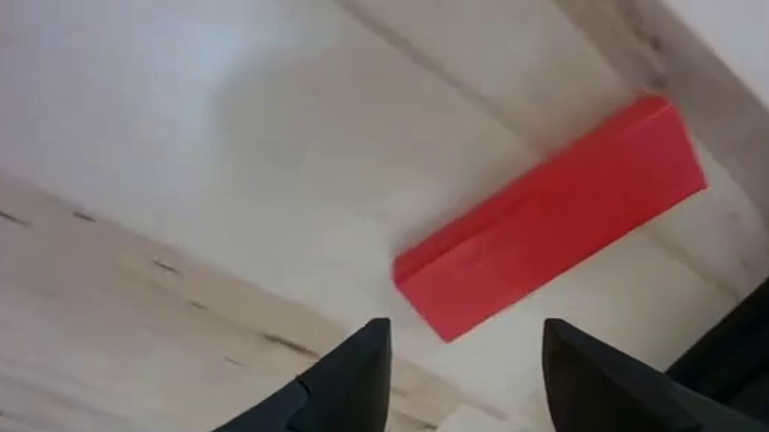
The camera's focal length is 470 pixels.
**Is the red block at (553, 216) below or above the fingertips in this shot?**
Above

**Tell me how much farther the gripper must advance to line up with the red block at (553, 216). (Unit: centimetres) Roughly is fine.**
About 4 cm

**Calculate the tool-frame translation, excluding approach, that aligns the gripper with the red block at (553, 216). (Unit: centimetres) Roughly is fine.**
2 cm right / 2 cm up

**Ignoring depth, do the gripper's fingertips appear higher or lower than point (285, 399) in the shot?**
Higher

